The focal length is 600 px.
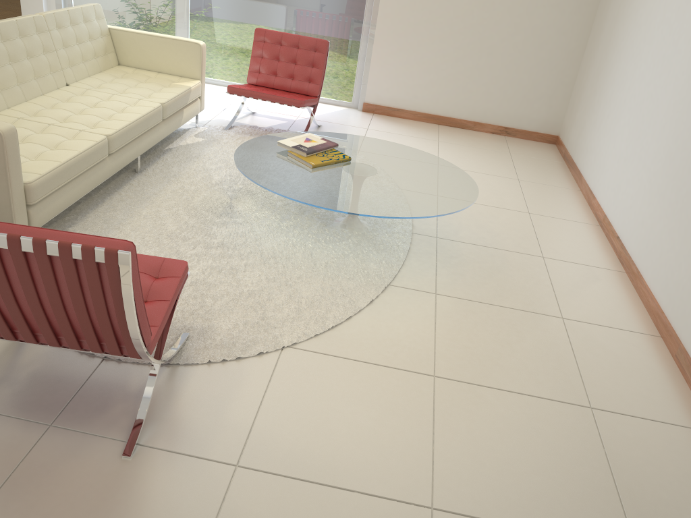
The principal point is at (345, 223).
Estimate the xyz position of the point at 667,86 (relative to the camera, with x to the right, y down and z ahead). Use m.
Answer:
(2.03, -0.86, 3.77)

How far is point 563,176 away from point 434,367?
3232mm

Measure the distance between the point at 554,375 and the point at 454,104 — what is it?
12.9 ft

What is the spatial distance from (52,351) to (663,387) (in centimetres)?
277

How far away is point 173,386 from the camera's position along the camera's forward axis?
2418 mm

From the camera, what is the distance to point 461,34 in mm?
5921

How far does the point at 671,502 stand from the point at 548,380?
2.24 ft

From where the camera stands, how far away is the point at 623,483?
228cm

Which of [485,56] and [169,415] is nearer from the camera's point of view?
[169,415]

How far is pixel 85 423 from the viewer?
219 cm

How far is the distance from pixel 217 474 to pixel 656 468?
171cm

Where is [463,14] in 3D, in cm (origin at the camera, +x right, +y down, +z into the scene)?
(116, -205, 584)

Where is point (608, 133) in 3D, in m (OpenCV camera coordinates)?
(2.07, -0.71, 4.71)

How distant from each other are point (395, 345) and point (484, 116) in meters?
3.98

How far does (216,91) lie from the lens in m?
6.34

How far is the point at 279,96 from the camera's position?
16.5 ft

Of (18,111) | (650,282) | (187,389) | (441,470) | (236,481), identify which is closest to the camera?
(236,481)

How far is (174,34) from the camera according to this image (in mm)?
6402

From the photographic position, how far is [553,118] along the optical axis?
614 centimetres

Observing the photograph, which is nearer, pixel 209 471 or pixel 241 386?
pixel 209 471

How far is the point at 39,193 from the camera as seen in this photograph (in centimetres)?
298

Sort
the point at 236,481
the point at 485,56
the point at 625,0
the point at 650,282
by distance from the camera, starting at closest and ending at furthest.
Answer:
1. the point at 236,481
2. the point at 650,282
3. the point at 625,0
4. the point at 485,56

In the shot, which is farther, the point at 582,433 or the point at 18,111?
the point at 18,111
